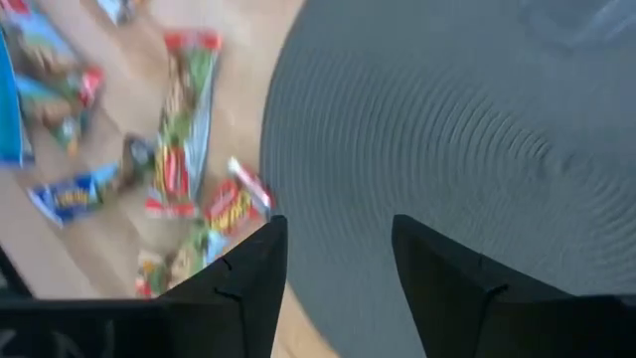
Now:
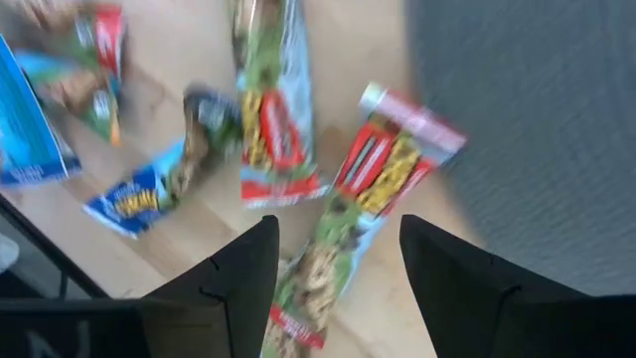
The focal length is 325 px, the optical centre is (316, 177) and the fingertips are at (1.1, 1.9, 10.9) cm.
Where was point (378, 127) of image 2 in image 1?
[233, 183]
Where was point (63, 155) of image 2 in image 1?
[23, 151]
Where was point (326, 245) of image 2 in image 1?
[188, 246]
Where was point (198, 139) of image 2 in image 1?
[127, 165]
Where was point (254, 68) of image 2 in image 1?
[169, 135]
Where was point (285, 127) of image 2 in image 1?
[180, 172]
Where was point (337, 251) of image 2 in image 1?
[194, 251]
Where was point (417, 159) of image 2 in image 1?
[250, 206]
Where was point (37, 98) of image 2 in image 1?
[20, 109]
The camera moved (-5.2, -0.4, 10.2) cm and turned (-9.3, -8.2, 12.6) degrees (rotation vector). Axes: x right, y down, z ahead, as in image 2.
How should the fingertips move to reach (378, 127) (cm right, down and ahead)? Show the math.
In image 1: (233, 183)
Lens distortion: small
Corrected for the turn = (233, 183) rotated by (9.3, 8.2, -12.6) degrees = (278, 143)
Parallax in x = 278 - 378 = -100 px
Pixels from centre = 278 - 316 = -38 px
Depth = (focal length × move right - pixels from centre × move ahead) / parallax = (325 × (-5.2) - (-38) × 10.2) / (-100) = (-1690 - (-387.6)) / (-100) = -1302.4 / (-100) = 13.0 cm
Right of the camera = (x - centre x) × depth / focal length = (378 - 316) × 13.0 / 325 = 2.5 cm
Down from the camera = (y - centre y) × depth / focal length = (127 - 177) × 13.0 / 325 = -2.0 cm
Offset = (right, down, depth) - fingertips = (2.5, -2.0, 13.0) - (1.1, 1.9, 10.9) = (1.4, -3.9, 2.1) cm
Between the fingers? no
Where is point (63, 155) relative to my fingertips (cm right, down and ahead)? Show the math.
In image 1: (23, 151)
Lens distortion: small
Corrected for the turn = (23, 151) rotated by (9.3, 8.2, -12.6) degrees = (91, 157)
Parallax in x = 91 - 63 = 28 px
Pixels from centre = 91 - 316 = -225 px
Depth = (focal length × move right - pixels from centre × move ahead) / parallax = (325 × (-5.2) - (-225) × 10.2) / 28 = (-1690 - (-2295)) / 28 = 605 / 28 = 21.6 cm
Right of the camera ≈ -17.0 cm
Down from the camera ≈ -1.5 cm
Offset = (right, down, depth) - fingertips = (-17.0, -1.5, 21.6) - (1.1, 1.9, 10.9) = (-18.1, -3.4, 10.7) cm
Between the fingers? no
